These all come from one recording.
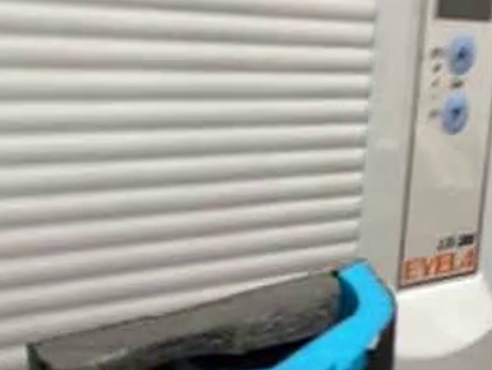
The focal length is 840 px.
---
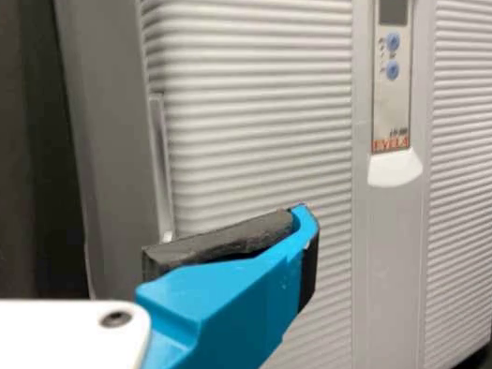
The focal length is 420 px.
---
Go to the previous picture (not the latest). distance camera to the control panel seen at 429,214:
10.6in
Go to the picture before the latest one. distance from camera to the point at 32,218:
7.7in
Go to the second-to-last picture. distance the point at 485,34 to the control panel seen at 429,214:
2.4in
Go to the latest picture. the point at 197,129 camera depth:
8.8in
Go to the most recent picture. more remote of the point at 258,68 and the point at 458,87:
the point at 458,87
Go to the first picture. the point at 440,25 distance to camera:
10.0in
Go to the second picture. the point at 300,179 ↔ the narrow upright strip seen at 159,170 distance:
3.4in
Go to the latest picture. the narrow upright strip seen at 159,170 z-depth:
9.2in
